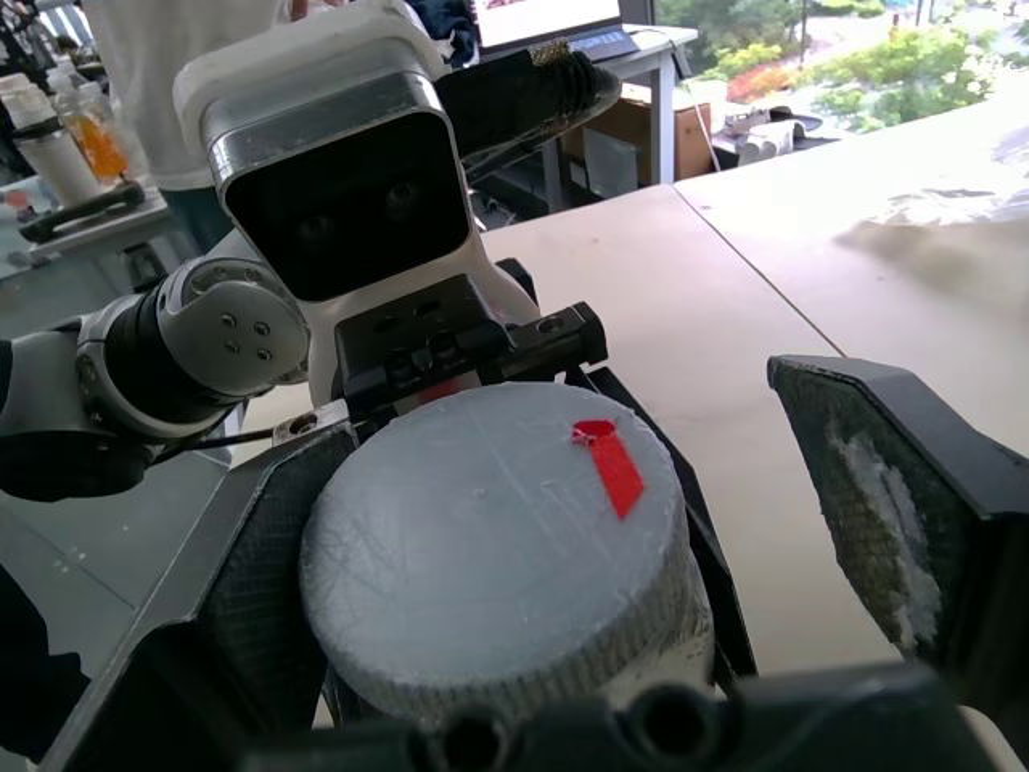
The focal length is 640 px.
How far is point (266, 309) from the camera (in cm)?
22.3
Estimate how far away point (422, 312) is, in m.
0.136
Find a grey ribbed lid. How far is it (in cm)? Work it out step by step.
Location: (500, 563)
Opposite edges: (300, 585), (688, 522)
Apparent span = √((688 - 300)² + (585 - 522)²) = 393 px
Real span ≈ 4.6 cm
Depth = focal length × real span / apparent span = 640 × 4.6 / 393 = 7.5 cm
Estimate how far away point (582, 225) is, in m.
0.632
